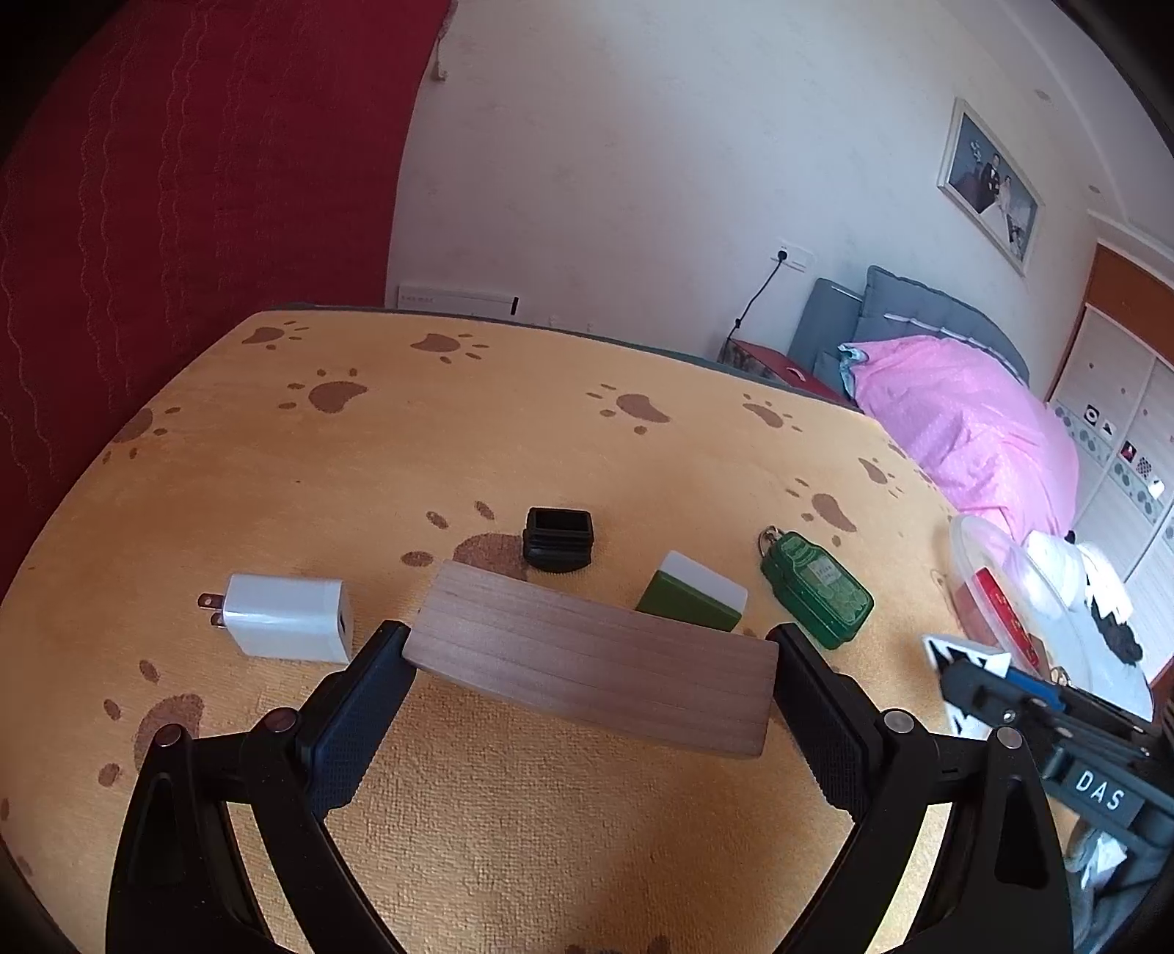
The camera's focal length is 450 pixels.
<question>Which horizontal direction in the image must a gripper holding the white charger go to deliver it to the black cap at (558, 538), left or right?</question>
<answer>Right.</answer>
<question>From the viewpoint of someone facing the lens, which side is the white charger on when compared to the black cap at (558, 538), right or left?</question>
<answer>Right.</answer>
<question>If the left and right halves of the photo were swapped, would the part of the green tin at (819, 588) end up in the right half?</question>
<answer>No.</answer>
